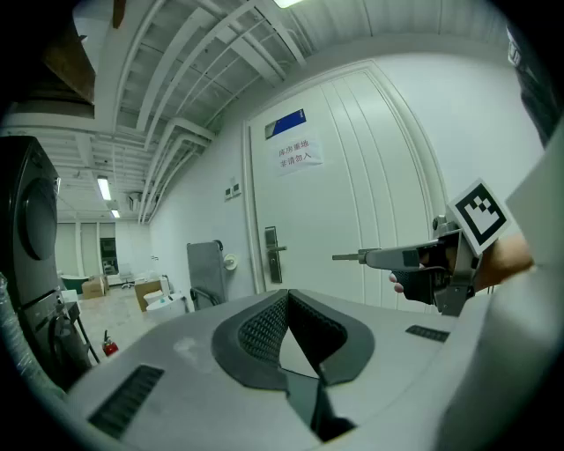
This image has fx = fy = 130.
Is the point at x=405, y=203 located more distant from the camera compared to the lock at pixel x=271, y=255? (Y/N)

N.

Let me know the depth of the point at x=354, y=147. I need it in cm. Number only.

55.0

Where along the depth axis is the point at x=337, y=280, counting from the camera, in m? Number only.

0.593

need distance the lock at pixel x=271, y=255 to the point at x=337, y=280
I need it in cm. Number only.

38.4

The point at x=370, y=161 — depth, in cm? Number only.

51.9

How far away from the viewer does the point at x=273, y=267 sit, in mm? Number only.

755

